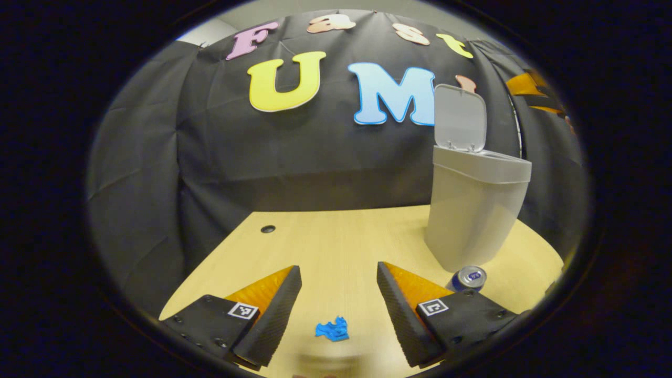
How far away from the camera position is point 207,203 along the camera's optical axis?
0.72 m

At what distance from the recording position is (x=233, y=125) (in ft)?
1.92

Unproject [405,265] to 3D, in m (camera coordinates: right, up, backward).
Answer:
(0.175, -0.210, -0.364)

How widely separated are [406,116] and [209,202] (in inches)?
41.39

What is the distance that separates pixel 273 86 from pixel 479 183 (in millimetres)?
773

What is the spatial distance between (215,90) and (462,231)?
3.690ft

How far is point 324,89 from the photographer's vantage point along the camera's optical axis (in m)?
0.54

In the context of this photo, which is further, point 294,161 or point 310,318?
point 294,161

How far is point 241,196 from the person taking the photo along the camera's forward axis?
703 millimetres

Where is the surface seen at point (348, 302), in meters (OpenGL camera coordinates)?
(0.025, -0.257, -0.275)

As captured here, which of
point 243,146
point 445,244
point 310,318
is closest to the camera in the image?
point 310,318

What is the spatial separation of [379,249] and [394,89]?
0.67 metres

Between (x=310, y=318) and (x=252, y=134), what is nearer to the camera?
(x=310, y=318)

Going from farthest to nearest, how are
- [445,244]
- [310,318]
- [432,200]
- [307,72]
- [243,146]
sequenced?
[243,146] → [307,72] → [432,200] → [445,244] → [310,318]

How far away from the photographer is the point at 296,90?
0.54 m

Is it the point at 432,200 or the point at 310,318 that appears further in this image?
the point at 432,200

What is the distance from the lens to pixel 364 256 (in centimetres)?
42.1

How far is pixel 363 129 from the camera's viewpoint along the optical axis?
1.930 ft

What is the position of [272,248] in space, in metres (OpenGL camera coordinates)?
(-0.198, -0.197, -0.466)

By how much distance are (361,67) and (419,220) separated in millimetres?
729

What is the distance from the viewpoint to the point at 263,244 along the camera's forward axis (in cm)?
48.6

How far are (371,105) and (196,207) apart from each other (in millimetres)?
1073

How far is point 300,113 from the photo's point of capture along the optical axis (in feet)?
1.89
